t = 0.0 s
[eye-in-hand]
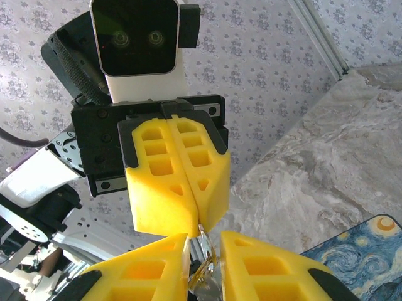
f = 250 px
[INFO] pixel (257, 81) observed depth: 79 cm
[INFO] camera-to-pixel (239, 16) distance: 72 cm
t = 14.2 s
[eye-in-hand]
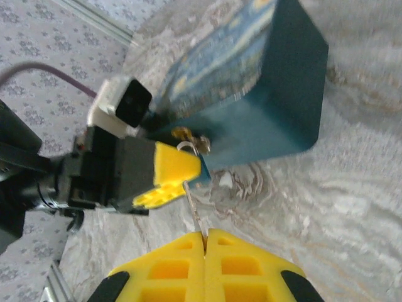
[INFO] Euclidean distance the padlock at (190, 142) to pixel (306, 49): 12 cm
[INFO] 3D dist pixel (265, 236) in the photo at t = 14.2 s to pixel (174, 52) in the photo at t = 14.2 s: 41 cm
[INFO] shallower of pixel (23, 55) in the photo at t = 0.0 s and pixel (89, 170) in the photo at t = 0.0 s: pixel (89, 170) in the photo at t = 0.0 s
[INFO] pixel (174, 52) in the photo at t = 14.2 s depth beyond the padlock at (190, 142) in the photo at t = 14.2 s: 29 cm
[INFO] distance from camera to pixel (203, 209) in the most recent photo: 30 cm
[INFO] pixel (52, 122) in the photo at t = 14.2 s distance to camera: 69 cm
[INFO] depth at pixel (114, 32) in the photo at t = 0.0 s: 13 cm
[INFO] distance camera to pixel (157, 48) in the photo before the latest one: 14 cm
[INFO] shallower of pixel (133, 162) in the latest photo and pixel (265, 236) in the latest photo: pixel (133, 162) in the latest photo
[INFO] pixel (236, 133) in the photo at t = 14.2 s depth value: 19 cm
